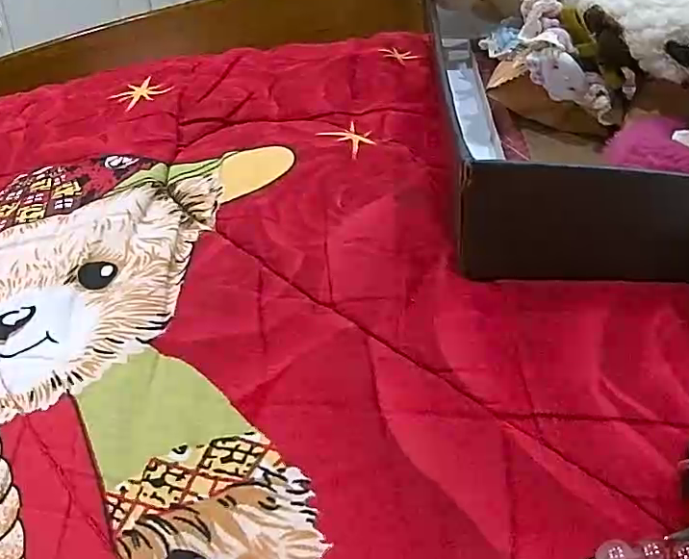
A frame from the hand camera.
the spot at (x=268, y=181) z distance from camera:
0.21 metres
depth of the spot at (x=99, y=330):
0.16 metres
estimated depth of the spot at (x=330, y=139):
0.23 metres
the spot at (x=550, y=320) camera range:
0.15 metres
